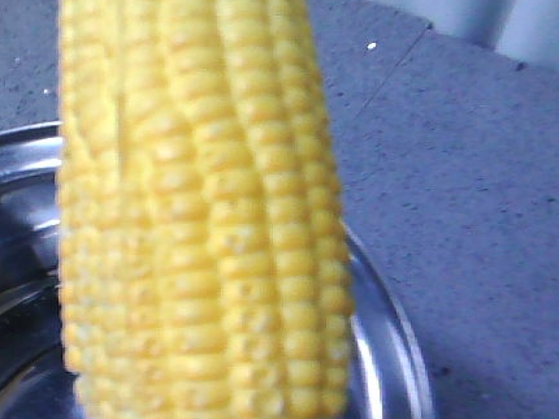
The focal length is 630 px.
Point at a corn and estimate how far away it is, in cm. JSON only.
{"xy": [203, 293], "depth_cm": 8.1}
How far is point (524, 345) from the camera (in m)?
0.348
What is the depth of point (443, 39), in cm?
48.7
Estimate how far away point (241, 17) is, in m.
0.088
